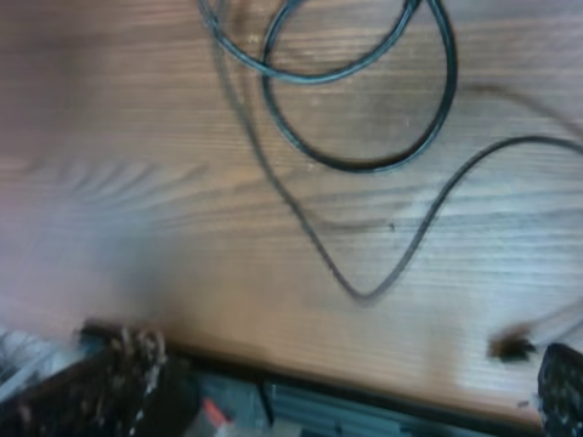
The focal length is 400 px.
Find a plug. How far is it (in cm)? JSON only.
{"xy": [513, 347], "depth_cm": 27.5}
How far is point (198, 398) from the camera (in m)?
0.407
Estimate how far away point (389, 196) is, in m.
0.247
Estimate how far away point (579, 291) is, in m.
0.237
